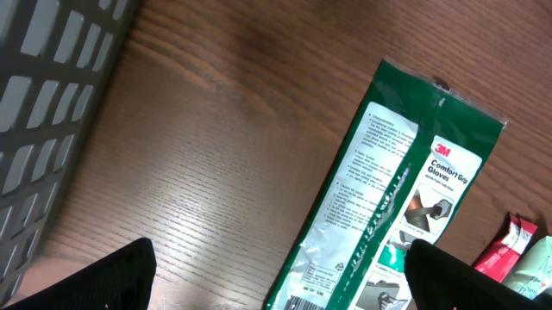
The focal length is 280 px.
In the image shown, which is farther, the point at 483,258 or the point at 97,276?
the point at 483,258

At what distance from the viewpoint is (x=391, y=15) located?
0.251 meters

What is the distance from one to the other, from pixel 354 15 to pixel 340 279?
24.3 cm

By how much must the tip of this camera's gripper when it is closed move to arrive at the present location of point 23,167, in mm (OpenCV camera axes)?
(-135, -27, 52)

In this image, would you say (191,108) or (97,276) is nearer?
(97,276)

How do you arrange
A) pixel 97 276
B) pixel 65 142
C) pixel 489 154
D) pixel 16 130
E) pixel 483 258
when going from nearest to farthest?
pixel 97 276 → pixel 16 130 → pixel 65 142 → pixel 489 154 → pixel 483 258

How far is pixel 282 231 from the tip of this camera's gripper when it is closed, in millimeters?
176

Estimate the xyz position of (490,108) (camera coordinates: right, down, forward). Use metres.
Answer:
(0.209, -0.046, 0.273)

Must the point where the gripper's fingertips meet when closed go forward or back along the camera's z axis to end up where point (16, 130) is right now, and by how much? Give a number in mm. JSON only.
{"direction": "forward", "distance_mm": 36}

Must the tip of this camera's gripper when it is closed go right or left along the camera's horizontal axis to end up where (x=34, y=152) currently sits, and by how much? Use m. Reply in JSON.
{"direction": "left", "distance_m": 0.134}

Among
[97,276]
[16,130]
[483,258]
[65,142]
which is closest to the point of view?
[97,276]

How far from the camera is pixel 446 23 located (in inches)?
10.13

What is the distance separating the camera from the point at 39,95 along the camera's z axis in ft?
0.447

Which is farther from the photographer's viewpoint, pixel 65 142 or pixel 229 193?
pixel 229 193

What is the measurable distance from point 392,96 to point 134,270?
0.795ft

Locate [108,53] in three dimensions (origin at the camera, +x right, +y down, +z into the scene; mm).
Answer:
(-118, -71, 192)

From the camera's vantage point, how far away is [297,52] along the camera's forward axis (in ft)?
0.808

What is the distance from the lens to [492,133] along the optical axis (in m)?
0.268

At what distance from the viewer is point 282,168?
0.849ft

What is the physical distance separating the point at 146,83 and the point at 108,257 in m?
0.194

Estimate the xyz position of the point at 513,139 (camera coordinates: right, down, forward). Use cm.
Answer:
(23.8, -1.6, 28.0)

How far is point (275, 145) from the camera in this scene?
0.255 metres

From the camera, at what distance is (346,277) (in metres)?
0.265

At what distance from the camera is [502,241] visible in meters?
0.286

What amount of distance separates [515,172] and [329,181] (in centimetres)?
20.0

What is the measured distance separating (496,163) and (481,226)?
67mm

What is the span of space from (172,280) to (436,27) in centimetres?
34.1
